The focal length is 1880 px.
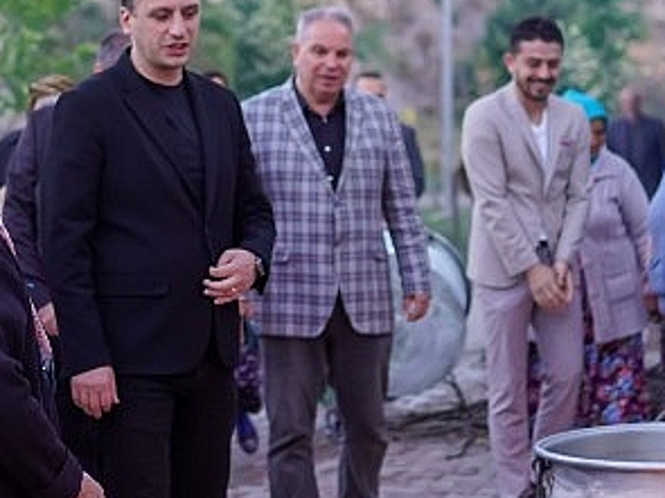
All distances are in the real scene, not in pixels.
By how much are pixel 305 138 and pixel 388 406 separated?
491cm

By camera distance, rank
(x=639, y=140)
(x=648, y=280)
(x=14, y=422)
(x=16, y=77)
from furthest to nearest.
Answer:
(x=16, y=77) > (x=639, y=140) > (x=648, y=280) > (x=14, y=422)

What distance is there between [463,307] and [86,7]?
3323 cm

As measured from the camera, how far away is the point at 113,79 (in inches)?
221

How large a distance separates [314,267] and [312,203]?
0.24 m

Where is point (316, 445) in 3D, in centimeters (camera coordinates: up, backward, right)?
(-110, -1055, -9)

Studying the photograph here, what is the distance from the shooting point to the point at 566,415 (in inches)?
316

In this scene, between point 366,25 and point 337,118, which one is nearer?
point 337,118

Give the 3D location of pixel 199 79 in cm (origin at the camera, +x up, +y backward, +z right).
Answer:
(53, -585, -42)

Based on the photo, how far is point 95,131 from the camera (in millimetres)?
5548

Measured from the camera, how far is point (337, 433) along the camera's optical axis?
10731 mm

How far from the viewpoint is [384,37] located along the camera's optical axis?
64471mm

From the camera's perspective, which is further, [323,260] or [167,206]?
[323,260]

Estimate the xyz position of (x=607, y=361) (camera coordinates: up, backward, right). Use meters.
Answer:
(-0.50, -8.43, 1.22)

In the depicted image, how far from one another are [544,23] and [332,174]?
4.12 feet

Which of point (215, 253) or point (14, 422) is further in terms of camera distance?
point (215, 253)

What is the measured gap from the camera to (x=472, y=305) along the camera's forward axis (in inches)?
492

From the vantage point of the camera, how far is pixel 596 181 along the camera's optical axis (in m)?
8.60

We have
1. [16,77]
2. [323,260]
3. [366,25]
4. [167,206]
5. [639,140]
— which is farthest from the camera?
[366,25]

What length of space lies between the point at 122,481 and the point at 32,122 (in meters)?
1.96

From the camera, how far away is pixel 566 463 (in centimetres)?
461

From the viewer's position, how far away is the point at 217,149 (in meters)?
5.72

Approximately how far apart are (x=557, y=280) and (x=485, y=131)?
685 mm
